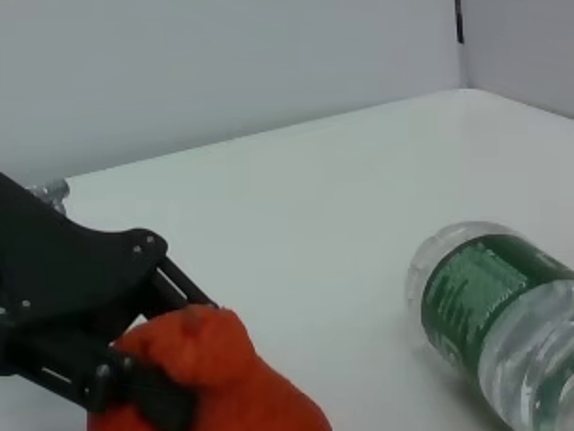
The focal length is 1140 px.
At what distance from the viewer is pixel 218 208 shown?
28.98 inches

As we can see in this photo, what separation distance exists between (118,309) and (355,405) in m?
0.120

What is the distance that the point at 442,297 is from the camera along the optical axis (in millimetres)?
466

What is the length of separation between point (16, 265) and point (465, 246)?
0.181 meters

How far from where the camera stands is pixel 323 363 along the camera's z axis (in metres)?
0.526

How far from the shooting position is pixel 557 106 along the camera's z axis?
0.836 m

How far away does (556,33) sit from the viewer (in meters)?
0.815

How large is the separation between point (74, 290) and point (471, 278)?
15.4 cm

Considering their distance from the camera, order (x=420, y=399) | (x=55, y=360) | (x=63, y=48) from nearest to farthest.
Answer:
(x=55, y=360) → (x=420, y=399) → (x=63, y=48)

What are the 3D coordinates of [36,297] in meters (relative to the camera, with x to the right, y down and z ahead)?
(-0.090, 0.030, 0.406)

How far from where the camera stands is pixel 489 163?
0.758m

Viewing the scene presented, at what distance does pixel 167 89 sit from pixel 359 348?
38.2 cm

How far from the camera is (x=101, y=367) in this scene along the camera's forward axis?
391mm

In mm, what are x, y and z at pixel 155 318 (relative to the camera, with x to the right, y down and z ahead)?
(-47, 37, 410)

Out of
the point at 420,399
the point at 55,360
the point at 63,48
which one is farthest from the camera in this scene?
the point at 63,48

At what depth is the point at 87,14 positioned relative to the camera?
825mm

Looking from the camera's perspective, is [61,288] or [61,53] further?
[61,53]

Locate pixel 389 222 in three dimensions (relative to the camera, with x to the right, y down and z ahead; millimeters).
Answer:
(60, 4, 681)

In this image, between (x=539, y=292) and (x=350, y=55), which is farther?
(x=350, y=55)

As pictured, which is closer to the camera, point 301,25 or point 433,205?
point 433,205

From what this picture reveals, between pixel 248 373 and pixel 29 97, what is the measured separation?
489mm

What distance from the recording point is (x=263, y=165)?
31.94 inches

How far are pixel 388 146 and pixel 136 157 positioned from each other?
0.636ft
